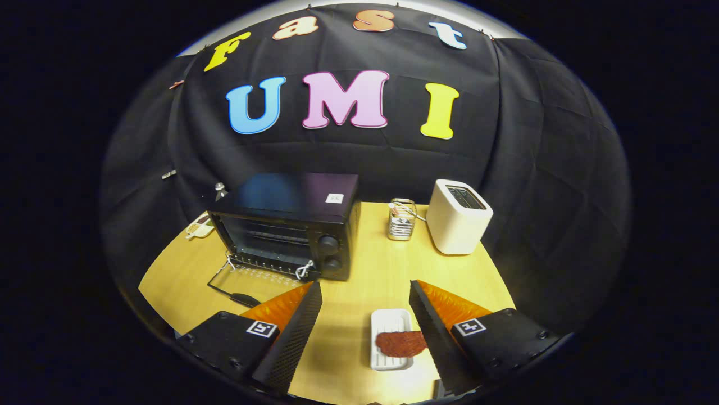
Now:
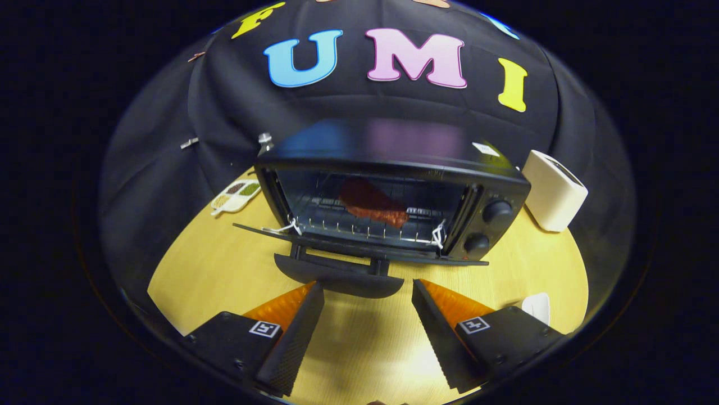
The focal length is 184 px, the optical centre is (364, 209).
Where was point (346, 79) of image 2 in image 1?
[287, 127]
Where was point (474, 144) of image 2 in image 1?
[329, 195]
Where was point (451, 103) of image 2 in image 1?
[373, 143]
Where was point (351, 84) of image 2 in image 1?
[291, 131]
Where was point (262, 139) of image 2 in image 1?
[217, 187]
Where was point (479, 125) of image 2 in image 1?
[401, 160]
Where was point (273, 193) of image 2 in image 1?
[221, 231]
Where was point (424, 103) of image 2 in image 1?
[350, 146]
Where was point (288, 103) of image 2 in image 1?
[244, 148]
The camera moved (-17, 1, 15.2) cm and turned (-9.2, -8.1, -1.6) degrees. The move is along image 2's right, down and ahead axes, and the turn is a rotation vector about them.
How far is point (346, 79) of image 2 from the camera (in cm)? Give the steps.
Same point in image 1: (287, 127)
Lens distortion: too large to triangulate
Estimated depth ≈ 48.6 cm
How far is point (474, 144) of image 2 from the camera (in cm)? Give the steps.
Same point in image 1: (329, 195)
Lens distortion: too large to triangulate
Estimated depth ≈ 21.1 cm
